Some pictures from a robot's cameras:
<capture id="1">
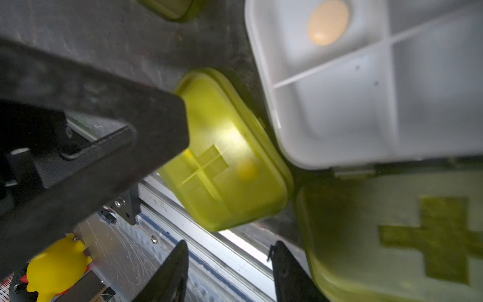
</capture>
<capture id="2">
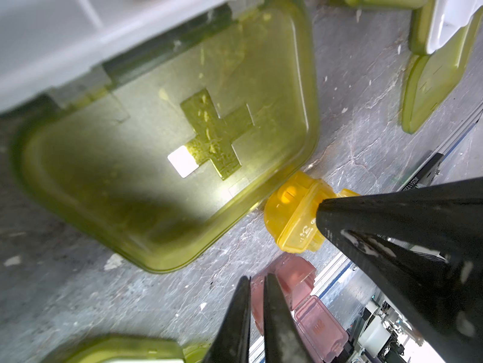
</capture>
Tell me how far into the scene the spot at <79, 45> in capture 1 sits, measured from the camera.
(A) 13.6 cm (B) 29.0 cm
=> (A) 13.6 cm
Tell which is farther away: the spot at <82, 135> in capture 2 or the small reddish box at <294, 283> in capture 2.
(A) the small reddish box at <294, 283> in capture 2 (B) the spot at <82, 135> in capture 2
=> (A) the small reddish box at <294, 283> in capture 2
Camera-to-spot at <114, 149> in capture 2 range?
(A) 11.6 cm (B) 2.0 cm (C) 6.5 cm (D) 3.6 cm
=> (C) 6.5 cm
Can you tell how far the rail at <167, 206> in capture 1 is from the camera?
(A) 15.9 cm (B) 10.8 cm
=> (A) 15.9 cm
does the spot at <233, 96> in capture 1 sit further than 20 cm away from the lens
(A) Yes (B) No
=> (B) No
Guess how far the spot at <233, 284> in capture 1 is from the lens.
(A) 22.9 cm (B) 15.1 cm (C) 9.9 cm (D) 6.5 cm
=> (B) 15.1 cm
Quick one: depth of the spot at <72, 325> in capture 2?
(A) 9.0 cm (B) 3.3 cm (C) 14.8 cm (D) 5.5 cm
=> (A) 9.0 cm
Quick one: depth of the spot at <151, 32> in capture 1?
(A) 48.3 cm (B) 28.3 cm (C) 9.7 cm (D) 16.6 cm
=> (C) 9.7 cm
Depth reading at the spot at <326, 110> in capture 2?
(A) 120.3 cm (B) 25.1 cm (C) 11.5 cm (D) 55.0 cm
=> (C) 11.5 cm
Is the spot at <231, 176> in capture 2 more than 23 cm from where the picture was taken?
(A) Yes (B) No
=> (B) No
